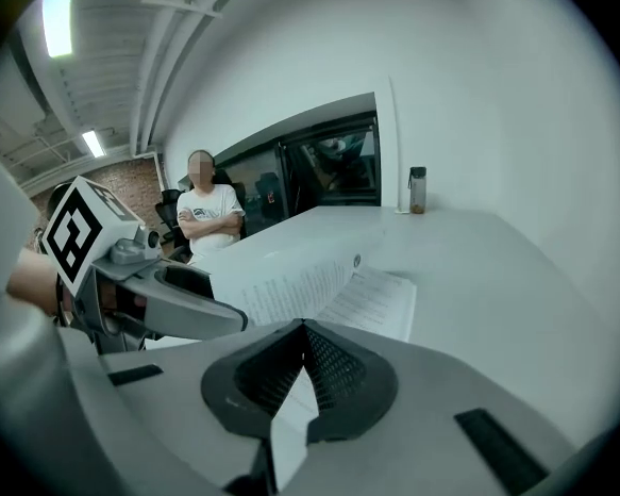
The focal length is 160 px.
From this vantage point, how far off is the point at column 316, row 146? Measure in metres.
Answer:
1.203 metres
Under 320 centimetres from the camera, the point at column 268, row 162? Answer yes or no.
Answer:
Yes
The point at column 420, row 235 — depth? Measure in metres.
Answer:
0.421 metres
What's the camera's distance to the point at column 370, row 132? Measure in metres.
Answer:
0.927 metres
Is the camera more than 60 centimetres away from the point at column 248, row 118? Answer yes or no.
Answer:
Yes
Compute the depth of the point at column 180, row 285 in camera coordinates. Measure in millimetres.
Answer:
135 millimetres
